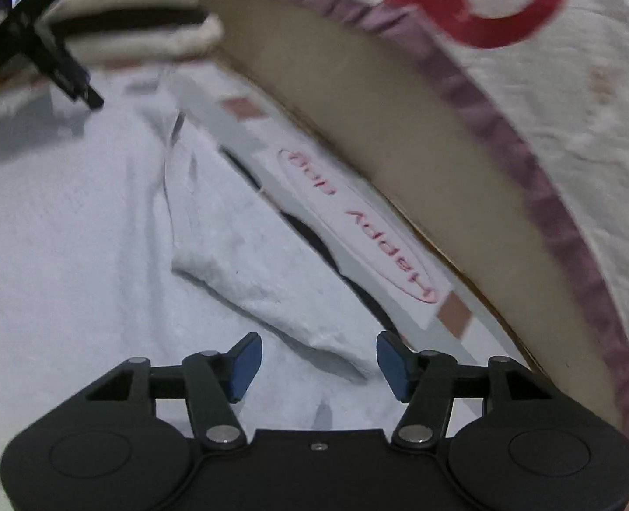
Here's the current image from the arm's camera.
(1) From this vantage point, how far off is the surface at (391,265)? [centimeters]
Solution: 34 cm
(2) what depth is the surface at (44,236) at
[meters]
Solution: 0.18 m
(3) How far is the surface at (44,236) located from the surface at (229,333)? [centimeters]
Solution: 17 cm
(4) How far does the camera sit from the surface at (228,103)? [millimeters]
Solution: 424 mm
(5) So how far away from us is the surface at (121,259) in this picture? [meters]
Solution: 0.21 m
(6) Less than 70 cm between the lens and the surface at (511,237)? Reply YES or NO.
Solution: YES
